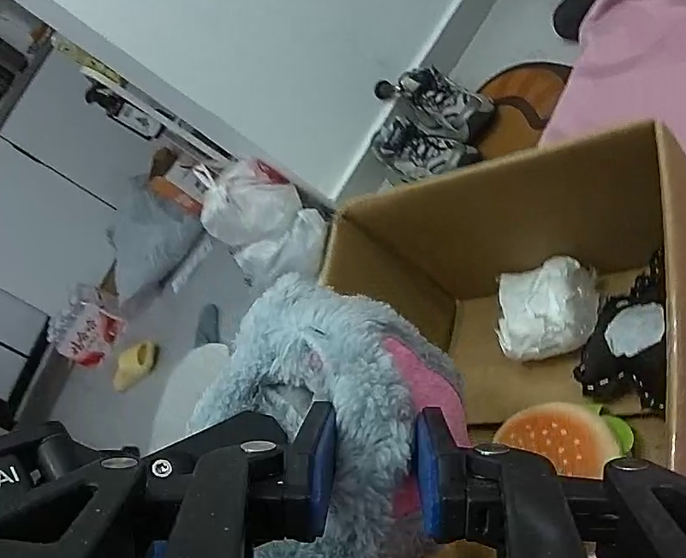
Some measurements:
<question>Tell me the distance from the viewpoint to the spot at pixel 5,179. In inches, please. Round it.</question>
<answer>81 in</answer>
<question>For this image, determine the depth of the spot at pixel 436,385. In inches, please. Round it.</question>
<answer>6 in</answer>
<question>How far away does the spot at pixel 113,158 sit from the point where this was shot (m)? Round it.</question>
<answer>2.22 m</answer>
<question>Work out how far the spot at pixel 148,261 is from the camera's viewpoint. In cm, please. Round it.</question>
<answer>194 cm</answer>
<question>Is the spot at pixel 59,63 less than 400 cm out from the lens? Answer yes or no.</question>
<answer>yes</answer>
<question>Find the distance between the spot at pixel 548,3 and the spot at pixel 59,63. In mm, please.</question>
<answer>1677 mm</answer>
